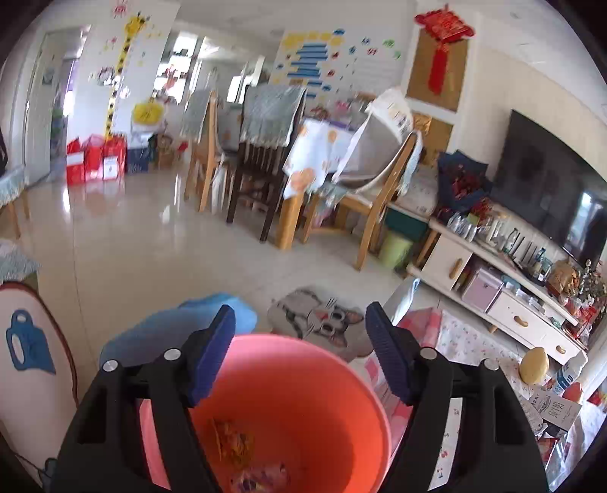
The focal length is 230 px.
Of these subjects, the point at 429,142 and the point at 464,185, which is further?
the point at 429,142

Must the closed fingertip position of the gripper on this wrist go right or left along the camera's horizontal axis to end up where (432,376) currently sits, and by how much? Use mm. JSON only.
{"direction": "right", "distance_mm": 43}

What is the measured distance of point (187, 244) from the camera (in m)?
1.263

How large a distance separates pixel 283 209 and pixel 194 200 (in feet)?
3.102

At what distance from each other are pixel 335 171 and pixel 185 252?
932 millimetres

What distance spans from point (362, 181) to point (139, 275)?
1.293 m

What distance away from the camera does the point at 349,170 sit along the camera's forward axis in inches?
50.46

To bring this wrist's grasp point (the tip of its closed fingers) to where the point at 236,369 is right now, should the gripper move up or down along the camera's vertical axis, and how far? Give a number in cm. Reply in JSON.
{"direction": "down", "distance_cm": 9.6}

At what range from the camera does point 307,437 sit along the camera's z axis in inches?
8.93

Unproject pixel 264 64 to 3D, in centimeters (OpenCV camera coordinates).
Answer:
(-68.2, -355.0, 343.2)

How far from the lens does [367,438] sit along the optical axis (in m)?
0.163

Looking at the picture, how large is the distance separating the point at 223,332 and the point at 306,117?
1220 mm

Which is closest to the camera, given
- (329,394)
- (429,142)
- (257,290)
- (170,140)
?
(329,394)

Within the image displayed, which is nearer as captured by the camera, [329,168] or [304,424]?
[304,424]

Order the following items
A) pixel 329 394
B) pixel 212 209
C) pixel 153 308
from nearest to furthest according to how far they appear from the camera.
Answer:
pixel 329 394 < pixel 153 308 < pixel 212 209

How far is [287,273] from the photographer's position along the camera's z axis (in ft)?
4.051

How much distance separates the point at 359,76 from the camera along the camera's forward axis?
155.3cm

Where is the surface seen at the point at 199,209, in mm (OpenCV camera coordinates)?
(-746, -288, 1606)

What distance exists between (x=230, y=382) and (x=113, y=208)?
1.902 metres

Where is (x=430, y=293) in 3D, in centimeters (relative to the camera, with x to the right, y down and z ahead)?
(86.8, 30.5, 134.8)

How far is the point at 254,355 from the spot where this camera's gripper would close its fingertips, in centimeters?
13.4

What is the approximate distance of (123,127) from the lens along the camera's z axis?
1.900 meters

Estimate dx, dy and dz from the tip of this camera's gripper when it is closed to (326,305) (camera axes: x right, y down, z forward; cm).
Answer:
(7.7, 13.5, 53.3)

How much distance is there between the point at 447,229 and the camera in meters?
1.198

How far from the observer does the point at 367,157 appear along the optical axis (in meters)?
1.234

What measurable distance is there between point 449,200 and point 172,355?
5.057 ft

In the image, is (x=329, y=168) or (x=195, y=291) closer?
(x=195, y=291)
